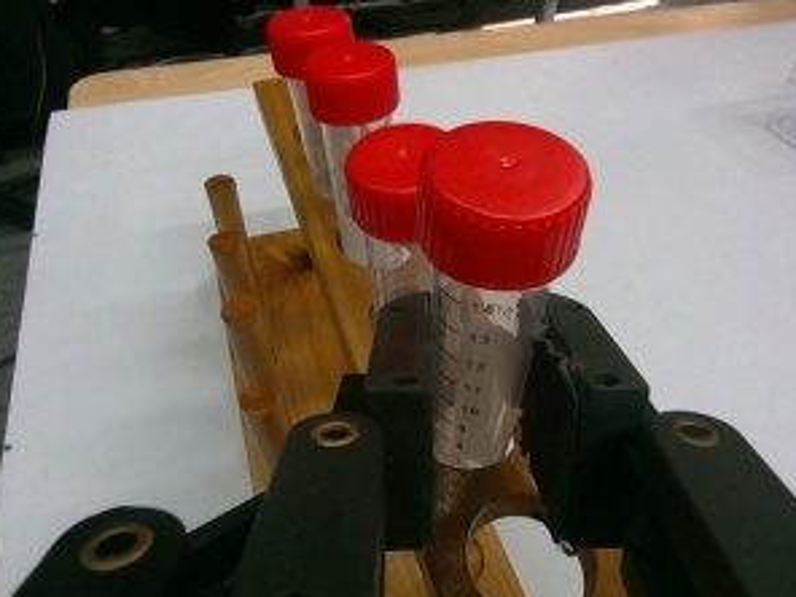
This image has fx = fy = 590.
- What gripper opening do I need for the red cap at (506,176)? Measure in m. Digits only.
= 0.020
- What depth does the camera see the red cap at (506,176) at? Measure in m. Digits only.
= 0.070
